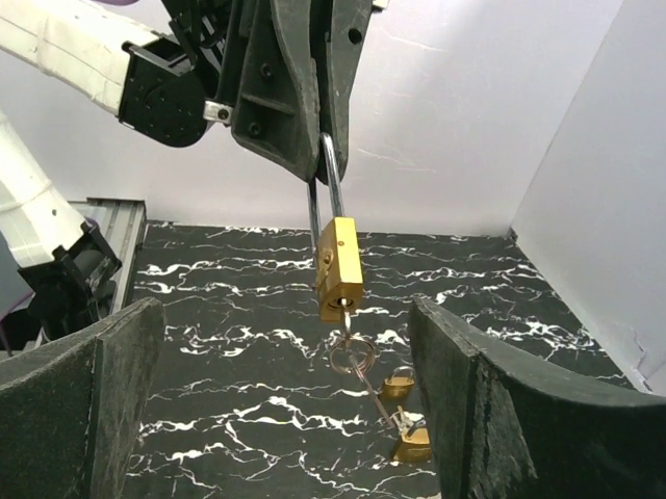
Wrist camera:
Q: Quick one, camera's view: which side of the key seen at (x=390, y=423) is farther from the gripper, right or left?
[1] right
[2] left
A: 1
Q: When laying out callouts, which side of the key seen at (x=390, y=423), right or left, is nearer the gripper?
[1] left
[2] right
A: 1
